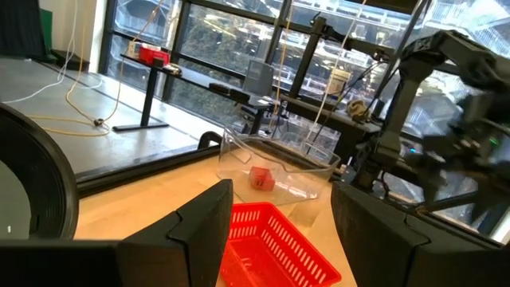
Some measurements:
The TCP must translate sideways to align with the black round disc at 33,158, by 136 mm to the left.
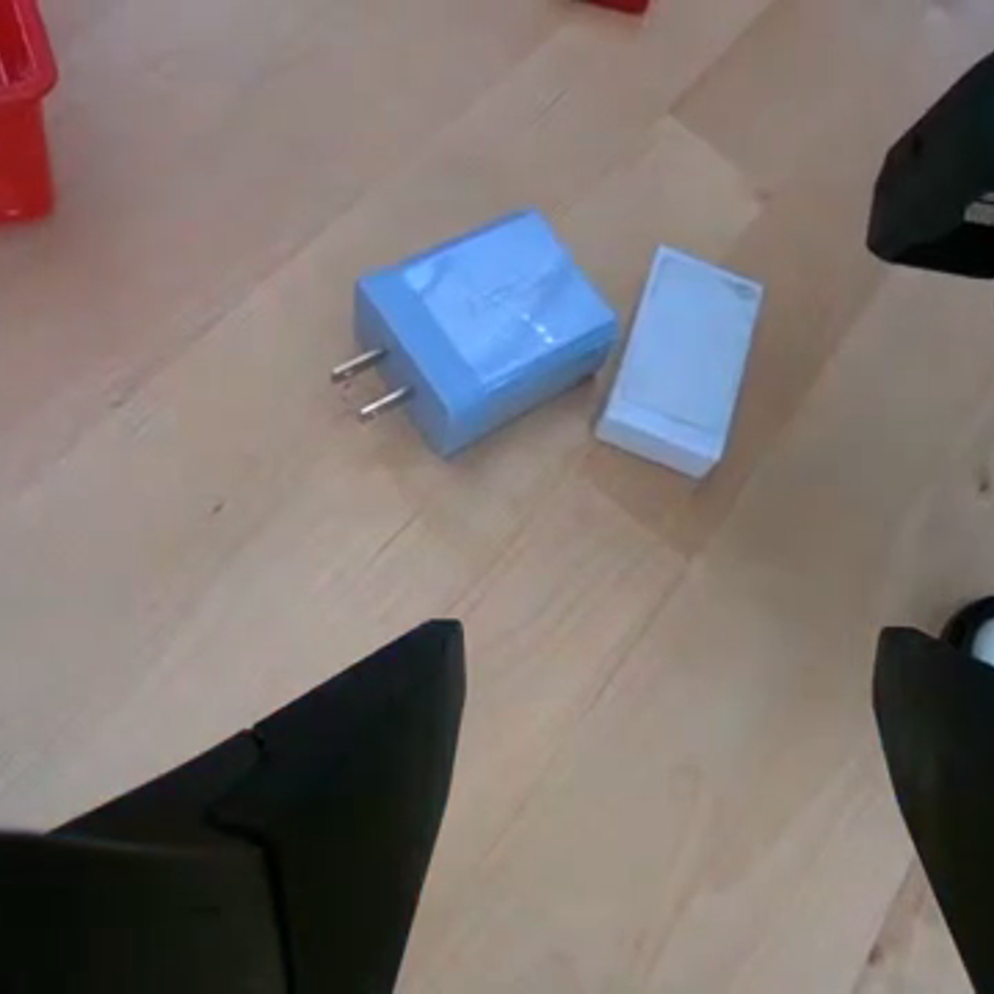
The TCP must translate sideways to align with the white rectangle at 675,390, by 15 mm to the right.
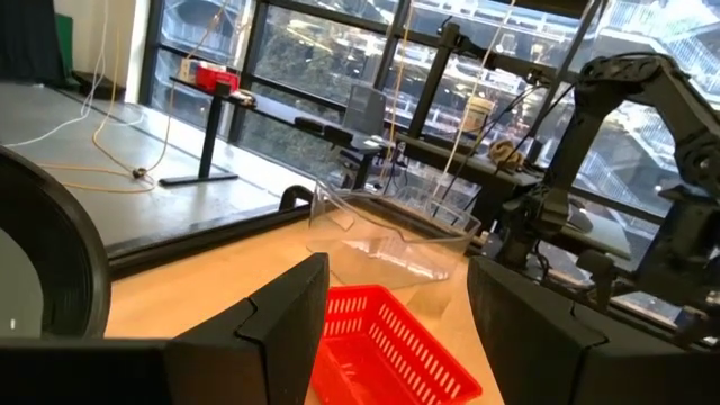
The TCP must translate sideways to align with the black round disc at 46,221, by 135 mm to the left.
